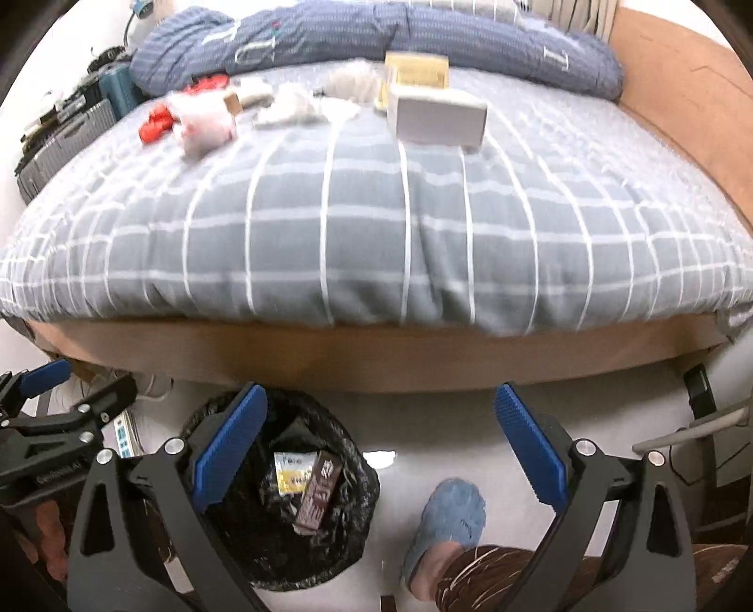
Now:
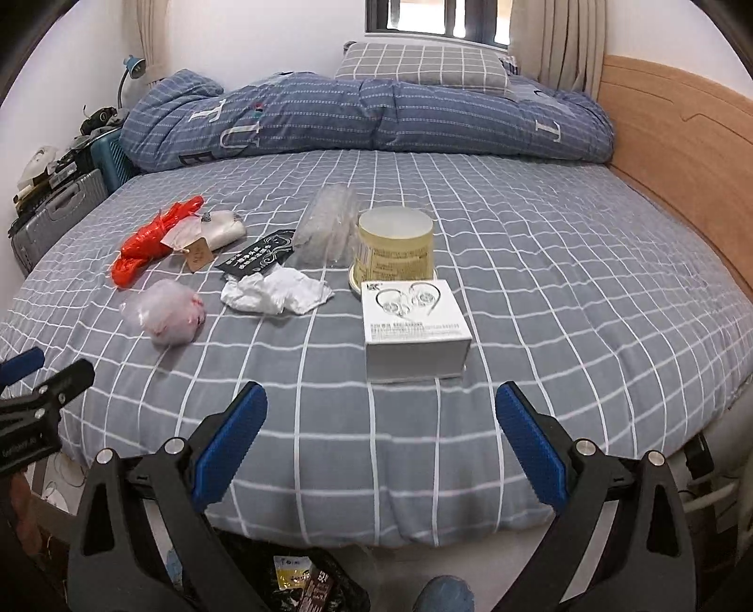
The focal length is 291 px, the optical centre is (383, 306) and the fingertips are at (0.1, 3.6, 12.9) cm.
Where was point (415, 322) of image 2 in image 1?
[437, 97]
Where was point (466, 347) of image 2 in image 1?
[482, 124]
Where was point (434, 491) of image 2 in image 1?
[467, 225]
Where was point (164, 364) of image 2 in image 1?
[191, 164]
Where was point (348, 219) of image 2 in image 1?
[371, 77]
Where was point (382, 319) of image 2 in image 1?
[409, 93]
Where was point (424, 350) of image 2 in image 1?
[447, 112]
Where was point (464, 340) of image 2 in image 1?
[481, 110]
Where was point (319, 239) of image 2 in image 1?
[346, 81]
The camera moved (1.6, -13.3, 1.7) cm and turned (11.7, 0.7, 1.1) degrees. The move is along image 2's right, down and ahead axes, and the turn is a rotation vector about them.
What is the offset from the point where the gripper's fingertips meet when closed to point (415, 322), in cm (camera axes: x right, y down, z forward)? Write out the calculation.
Match in image 1: (437, 97)
Lens distortion: too large to triangulate
Depth by eye ≈ 19.2 cm
Right of the camera = (x − centre x) × depth ÷ focal length = (415 − 383) × 19.2 ÷ 291 = 2.1 cm
Down from the camera = (y − centre y) × depth ÷ focal length = (322 − 306) × 19.2 ÷ 291 = 1.1 cm
Offset = (right, down, depth) − fingertips = (2.1, 1.1, 19.2) − (0.1, 3.6, 12.9) = (2.0, -2.5, 6.3) cm
Between the fingers? no
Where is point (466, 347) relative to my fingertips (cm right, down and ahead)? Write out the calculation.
Match in image 1: (482, 124)
Lens distortion: too large to triangulate
Depth by eye ≈ 18.6 cm
Right of the camera ≈ 5.5 cm
Down from the camera ≈ 2.7 cm
Offset = (right, down, depth) − fingertips = (5.5, 2.7, 18.6) − (0.1, 3.6, 12.9) = (5.4, -0.9, 5.7) cm
Between the fingers? no
